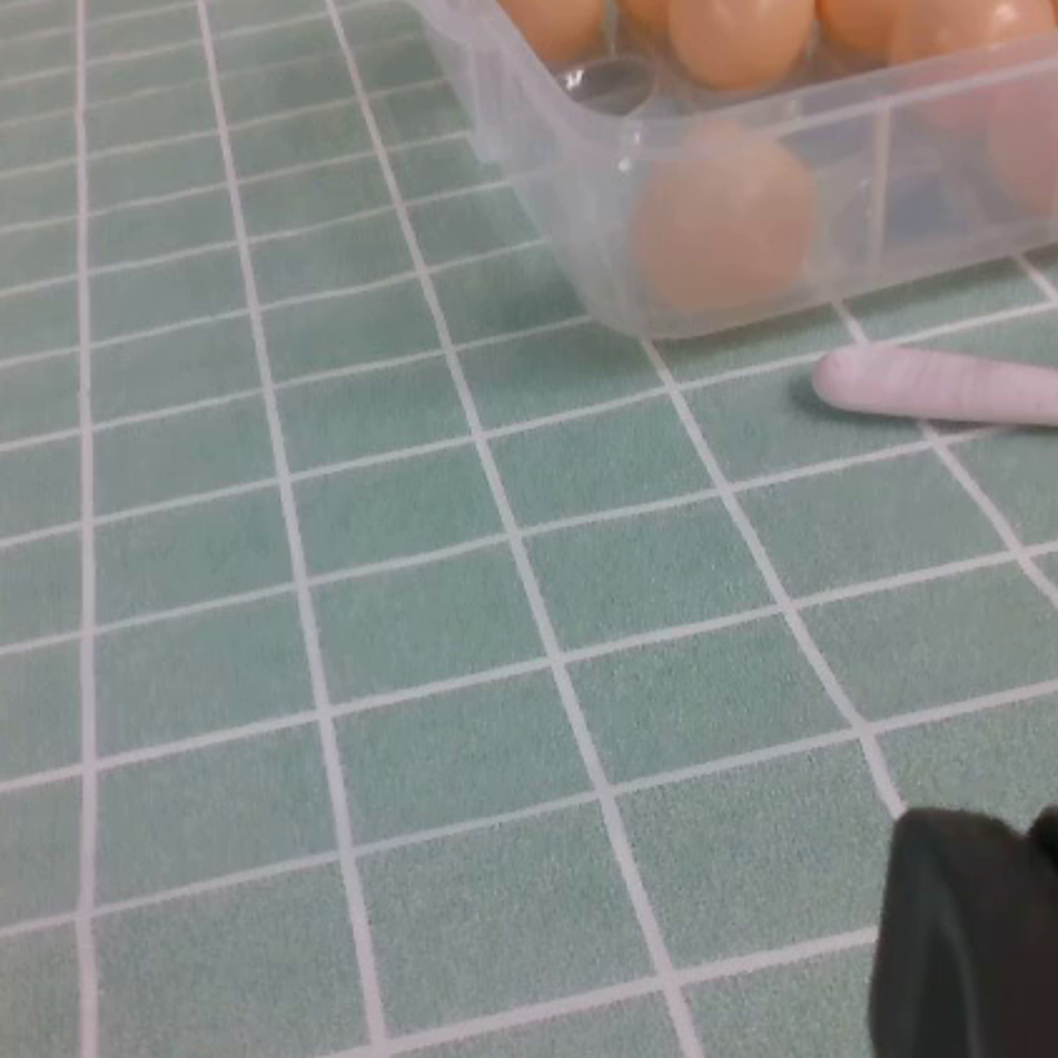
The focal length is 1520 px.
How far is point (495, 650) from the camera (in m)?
0.31
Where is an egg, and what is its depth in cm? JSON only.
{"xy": [740, 31], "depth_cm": 42.4}
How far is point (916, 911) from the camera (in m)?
0.11
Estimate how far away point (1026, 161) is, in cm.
34.5
